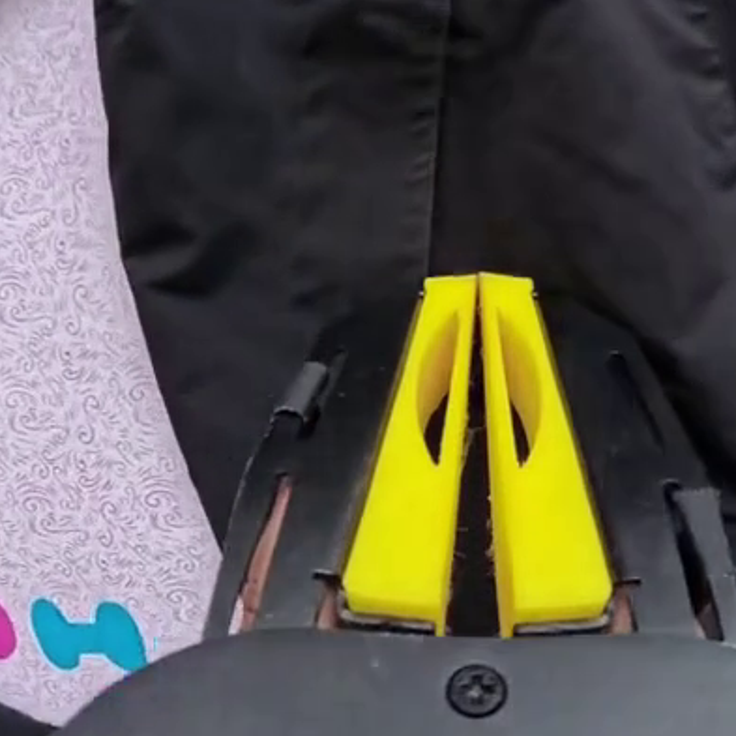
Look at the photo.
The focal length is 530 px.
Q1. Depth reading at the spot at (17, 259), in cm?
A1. 19.7 cm

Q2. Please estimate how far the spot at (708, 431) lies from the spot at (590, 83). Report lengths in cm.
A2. 15.9 cm

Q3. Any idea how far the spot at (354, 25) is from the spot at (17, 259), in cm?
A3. 16.8 cm

